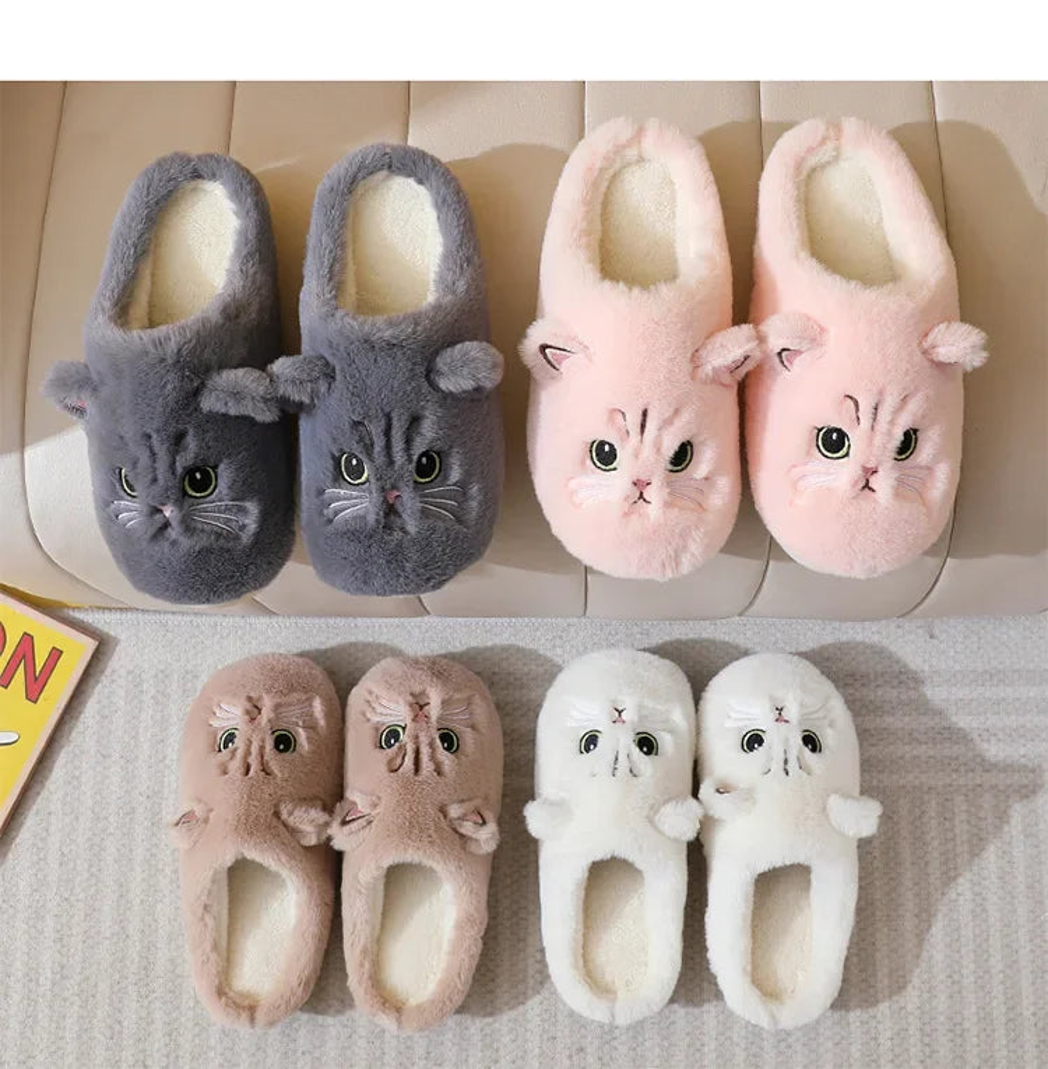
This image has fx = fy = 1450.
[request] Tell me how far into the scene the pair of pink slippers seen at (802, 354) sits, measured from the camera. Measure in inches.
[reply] 34.1 in
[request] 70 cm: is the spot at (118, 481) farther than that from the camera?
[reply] yes
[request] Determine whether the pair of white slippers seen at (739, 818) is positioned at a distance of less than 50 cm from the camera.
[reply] no
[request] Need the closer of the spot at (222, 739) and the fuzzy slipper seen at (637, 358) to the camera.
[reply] the fuzzy slipper seen at (637, 358)
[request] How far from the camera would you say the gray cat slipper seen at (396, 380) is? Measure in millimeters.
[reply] 848 mm
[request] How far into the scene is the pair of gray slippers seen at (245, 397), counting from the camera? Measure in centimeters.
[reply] 85.2 cm
